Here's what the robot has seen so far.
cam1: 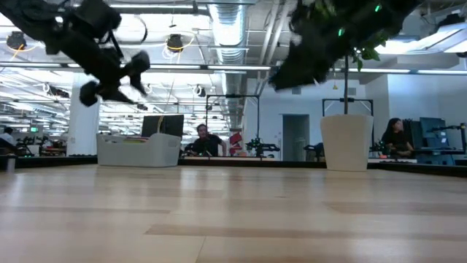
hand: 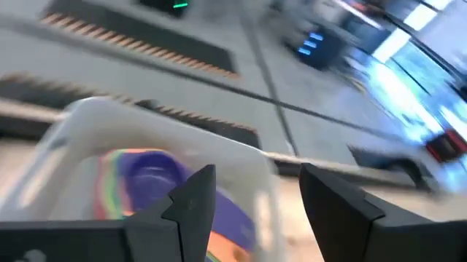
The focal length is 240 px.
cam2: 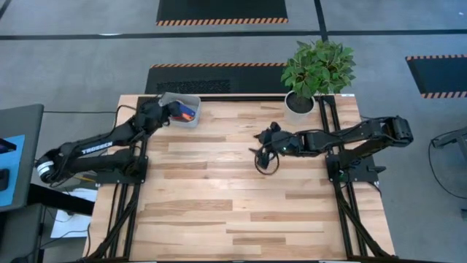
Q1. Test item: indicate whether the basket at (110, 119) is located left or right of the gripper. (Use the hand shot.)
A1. left

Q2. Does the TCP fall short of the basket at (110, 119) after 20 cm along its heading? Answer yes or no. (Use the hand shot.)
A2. no

